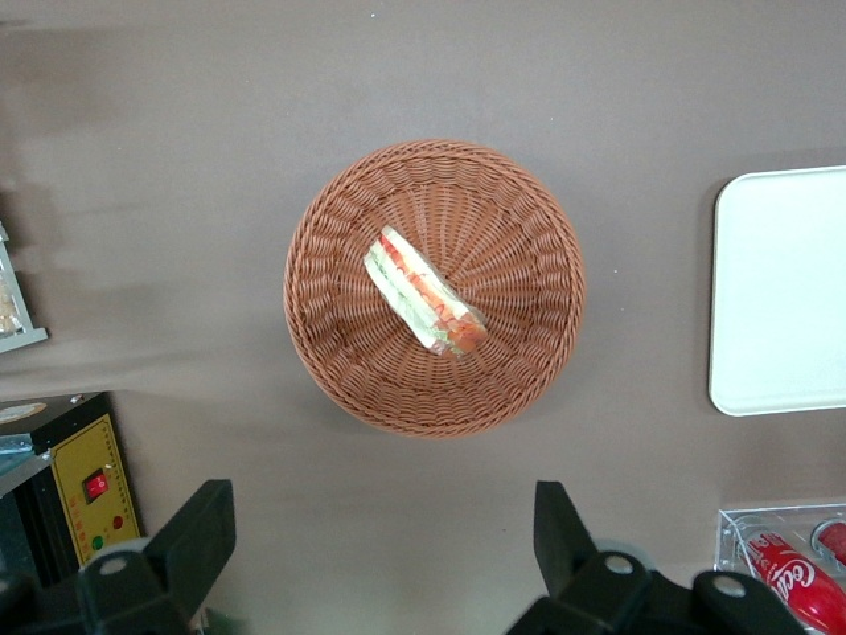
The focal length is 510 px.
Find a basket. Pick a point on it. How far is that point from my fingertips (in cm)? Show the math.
Where the fingertips would meet: at (388, 488), depth ≈ 16.3 cm
Basket: at (489, 225), depth ≈ 52.8 cm
Forward = object depth - fingertip depth = 52.8 - 16.3 = 36.5 cm
Right of the fingertips ≈ 7.7 cm
Down from the fingertips ≈ -15.4 cm
Straight-line distance = √(forward² + right² + down²) = √(36.5² + 7.7² + (-15.4)²) = 40.4 cm
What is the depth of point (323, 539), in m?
0.616
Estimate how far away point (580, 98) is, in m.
0.514
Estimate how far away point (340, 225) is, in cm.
51.3
